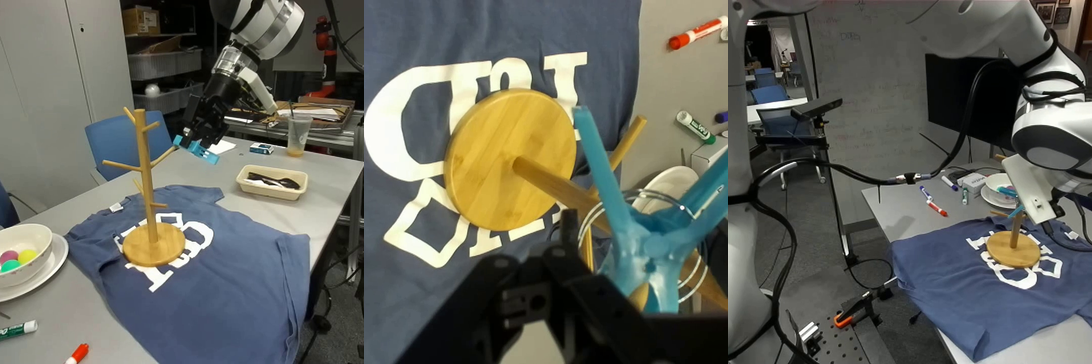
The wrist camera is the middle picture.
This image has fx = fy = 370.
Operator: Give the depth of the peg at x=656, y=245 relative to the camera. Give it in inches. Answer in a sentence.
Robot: The peg at x=656, y=245 sits 6.2 in from the camera.
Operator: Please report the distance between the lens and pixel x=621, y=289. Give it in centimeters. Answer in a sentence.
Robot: Measured from the camera, pixel x=621, y=289 is 15.8 cm away.
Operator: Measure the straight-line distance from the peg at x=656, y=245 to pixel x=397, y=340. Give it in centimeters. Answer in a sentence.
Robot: Taking depth into account, the peg at x=656, y=245 and pixel x=397, y=340 are 36.7 cm apart.
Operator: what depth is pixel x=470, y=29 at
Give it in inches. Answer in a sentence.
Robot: The camera is separated from pixel x=470, y=29 by 13.4 in.
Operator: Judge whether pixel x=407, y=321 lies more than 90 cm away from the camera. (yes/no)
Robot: No
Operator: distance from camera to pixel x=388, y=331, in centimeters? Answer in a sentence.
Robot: From where the picture was taken, pixel x=388, y=331 is about 40.7 cm away.
